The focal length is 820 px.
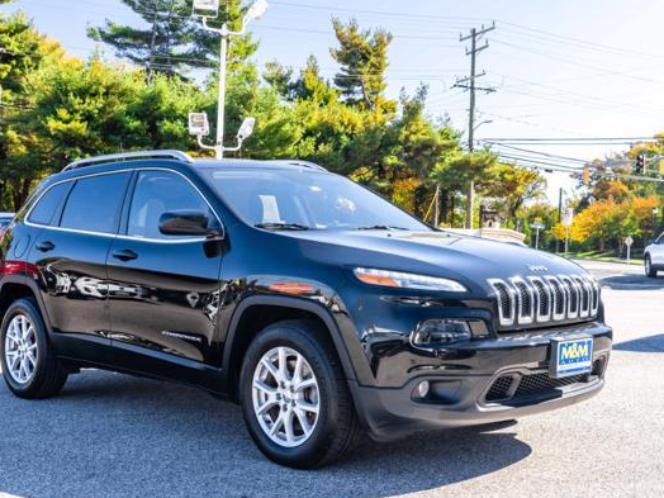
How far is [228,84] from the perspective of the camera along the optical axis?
117 feet

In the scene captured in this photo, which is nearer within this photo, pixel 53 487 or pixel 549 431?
pixel 53 487

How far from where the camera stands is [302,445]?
4.27m

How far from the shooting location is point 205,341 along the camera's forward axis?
15.5ft

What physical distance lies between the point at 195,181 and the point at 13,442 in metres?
1.93

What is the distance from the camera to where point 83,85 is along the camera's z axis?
33336 millimetres

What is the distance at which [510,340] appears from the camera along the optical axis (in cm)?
408

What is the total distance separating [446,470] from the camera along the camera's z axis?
4.44 metres

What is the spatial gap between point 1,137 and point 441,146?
2324 cm

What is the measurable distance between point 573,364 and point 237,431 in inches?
85.3

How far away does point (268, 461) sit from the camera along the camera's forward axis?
454cm

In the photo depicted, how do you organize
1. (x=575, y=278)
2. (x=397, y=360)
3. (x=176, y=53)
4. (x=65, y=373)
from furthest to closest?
(x=176, y=53)
(x=65, y=373)
(x=575, y=278)
(x=397, y=360)

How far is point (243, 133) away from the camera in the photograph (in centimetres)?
2014

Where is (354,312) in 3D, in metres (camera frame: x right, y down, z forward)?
(0.11, 0.31, 4.04)

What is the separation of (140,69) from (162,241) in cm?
4160

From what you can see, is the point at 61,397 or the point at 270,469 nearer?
the point at 270,469

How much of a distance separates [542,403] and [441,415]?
1.99 feet

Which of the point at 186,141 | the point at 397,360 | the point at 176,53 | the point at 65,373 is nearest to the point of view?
the point at 397,360

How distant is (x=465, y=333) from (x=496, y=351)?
170 mm

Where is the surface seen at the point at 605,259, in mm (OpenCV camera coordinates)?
(22018, 819, 66382)

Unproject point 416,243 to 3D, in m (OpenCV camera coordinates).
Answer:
(0.47, -0.03, 4.55)

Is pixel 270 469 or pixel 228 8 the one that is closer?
pixel 270 469

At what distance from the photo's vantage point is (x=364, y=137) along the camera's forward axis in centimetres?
3928
